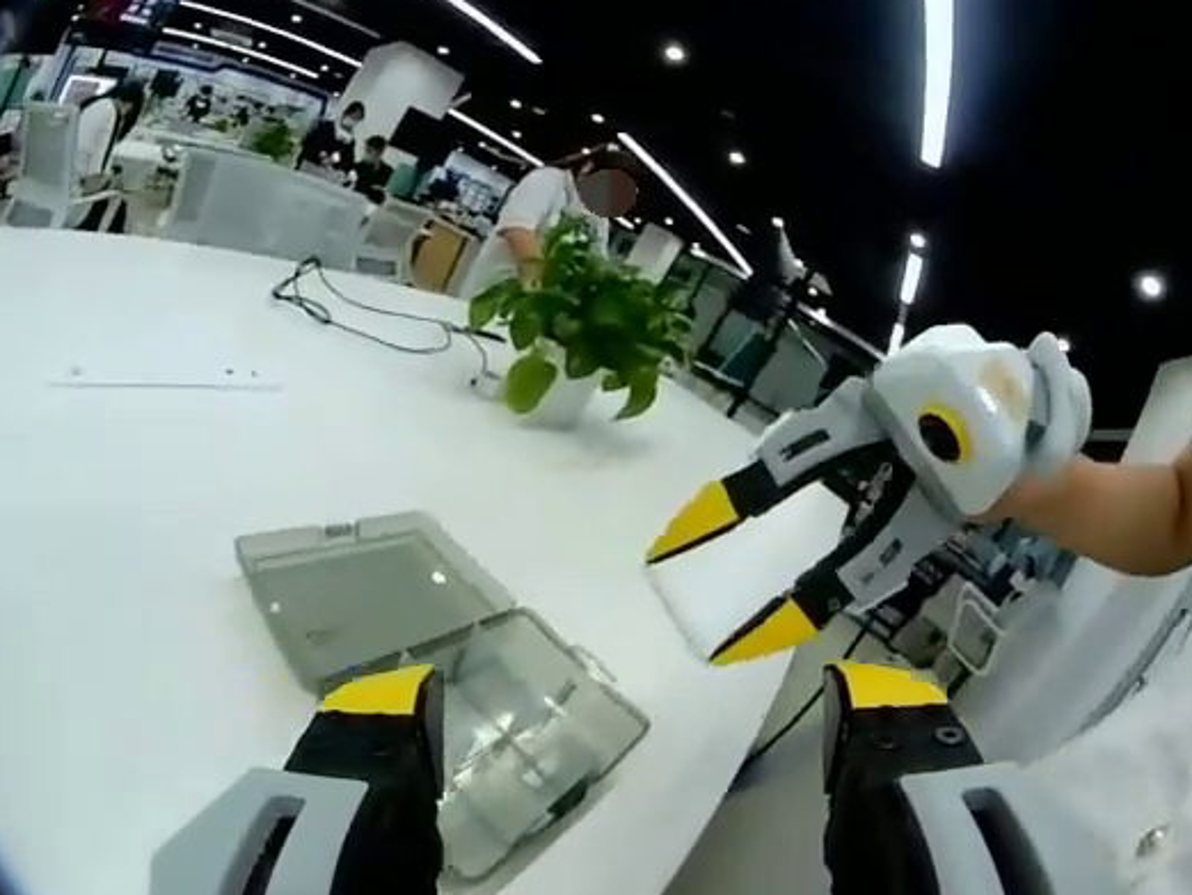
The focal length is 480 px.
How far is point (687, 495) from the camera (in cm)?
81.9
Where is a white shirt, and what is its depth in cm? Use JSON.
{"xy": [543, 193], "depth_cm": 143.9}
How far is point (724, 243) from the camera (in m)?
5.248
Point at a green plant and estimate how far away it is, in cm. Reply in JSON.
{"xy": [589, 314], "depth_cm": 66.5}
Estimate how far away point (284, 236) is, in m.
0.822
